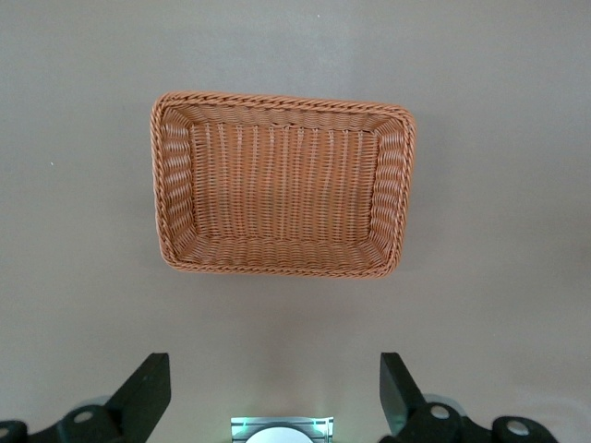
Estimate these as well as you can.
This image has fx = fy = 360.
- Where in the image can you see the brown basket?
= (174, 184)
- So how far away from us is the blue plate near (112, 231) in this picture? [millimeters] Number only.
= not in the image
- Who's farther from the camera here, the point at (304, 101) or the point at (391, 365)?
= point at (304, 101)
